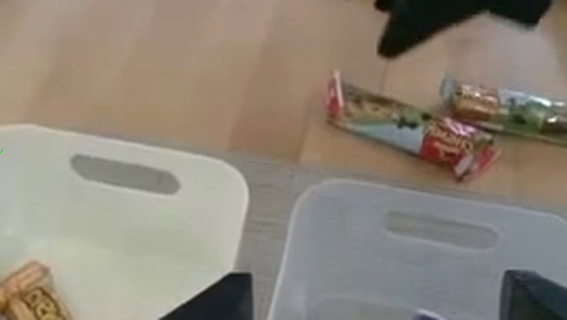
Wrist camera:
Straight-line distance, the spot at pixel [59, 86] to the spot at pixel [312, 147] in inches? It comes to 7.3 in.
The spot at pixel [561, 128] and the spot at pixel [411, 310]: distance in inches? The distance is about 7.5 in.
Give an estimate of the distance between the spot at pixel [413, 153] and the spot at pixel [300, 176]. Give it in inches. It's about 3.2 in.
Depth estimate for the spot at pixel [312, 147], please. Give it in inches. Roughly 17.9 in.
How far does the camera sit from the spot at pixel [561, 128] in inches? Its depth is about 18.4 in.
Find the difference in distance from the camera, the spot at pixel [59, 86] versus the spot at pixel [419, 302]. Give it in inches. My estimate is 4.8 in.
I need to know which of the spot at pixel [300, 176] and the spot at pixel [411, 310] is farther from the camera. The farther one is the spot at pixel [300, 176].
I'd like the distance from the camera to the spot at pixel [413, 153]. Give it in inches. It's roughly 17.9 in from the lens.
